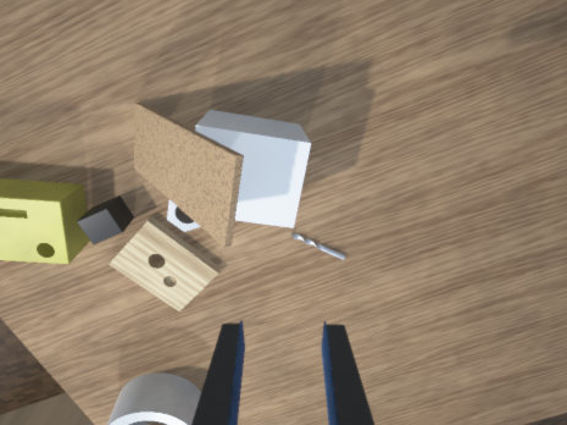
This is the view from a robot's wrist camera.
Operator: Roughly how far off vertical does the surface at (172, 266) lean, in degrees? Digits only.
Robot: 90
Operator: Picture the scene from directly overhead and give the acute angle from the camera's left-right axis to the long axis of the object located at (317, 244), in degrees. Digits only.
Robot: 27
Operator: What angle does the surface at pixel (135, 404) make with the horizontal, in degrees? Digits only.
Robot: 90
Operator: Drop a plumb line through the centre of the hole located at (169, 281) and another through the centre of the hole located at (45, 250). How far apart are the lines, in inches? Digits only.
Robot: 4.1
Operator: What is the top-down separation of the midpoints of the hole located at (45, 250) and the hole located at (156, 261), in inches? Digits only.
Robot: 3.3
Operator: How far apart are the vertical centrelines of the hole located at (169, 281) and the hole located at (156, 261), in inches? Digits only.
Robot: 1.0
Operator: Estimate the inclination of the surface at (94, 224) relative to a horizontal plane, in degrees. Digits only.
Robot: 0
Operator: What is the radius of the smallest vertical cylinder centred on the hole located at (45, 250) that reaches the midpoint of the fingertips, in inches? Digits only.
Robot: 7.7
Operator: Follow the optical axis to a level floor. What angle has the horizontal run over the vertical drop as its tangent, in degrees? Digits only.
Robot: 24
